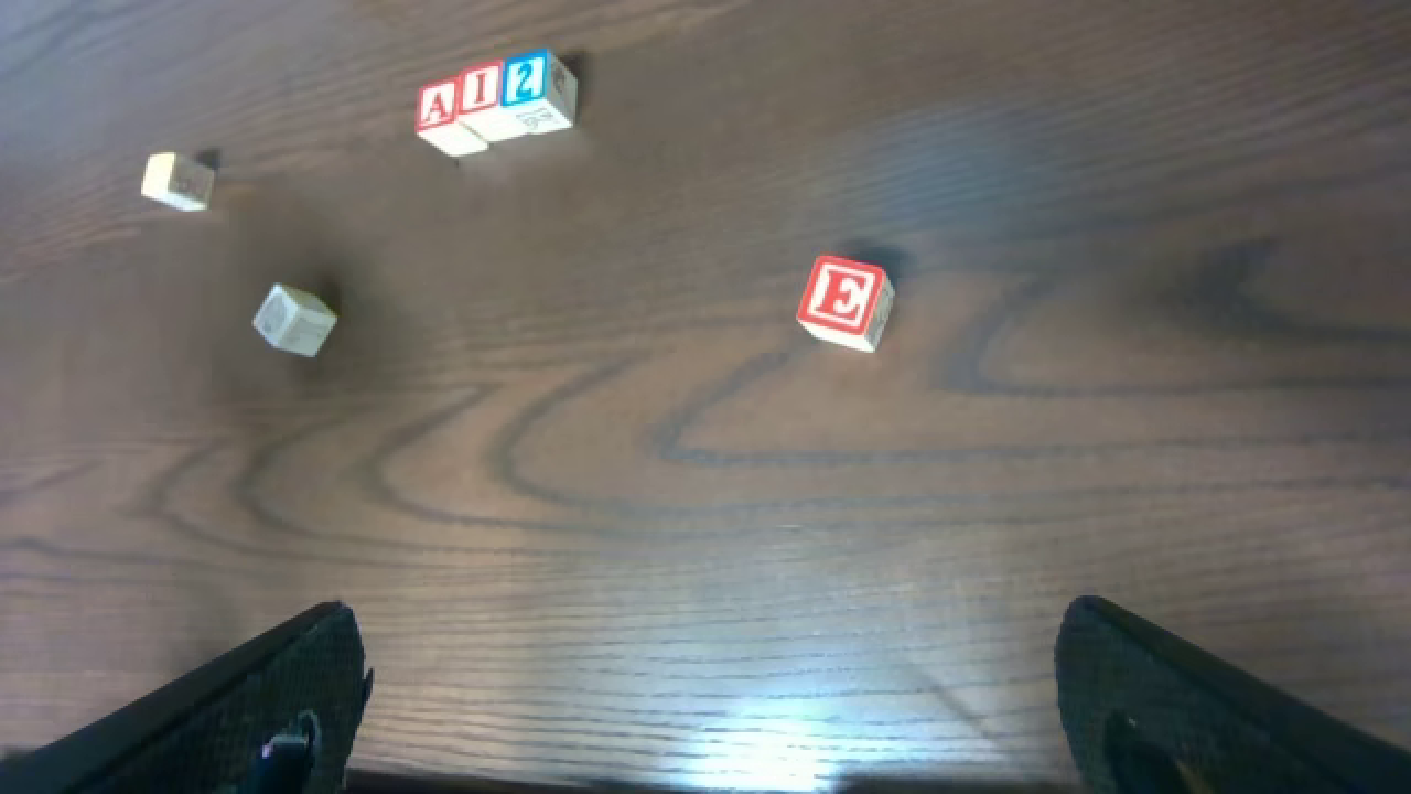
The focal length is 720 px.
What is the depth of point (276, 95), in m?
0.52
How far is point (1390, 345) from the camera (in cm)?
24.6
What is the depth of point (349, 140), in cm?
47.8
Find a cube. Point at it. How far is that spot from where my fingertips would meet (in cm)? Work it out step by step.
Where the fingertips would meet: at (697, 656), depth ≈ 9.5 cm
Cube: at (845, 307), depth ≈ 29.4 cm
Ahead = object depth − fingertip depth = 29.4 − 9.5 = 19.9 cm
Right of the fingertips ≈ 6.0 cm
Down from the fingertips ≈ -7.0 cm
Total distance = √(ahead² + right² + down²) = √(19.9² + 6.0² + (-7.0)²) = 21.9 cm
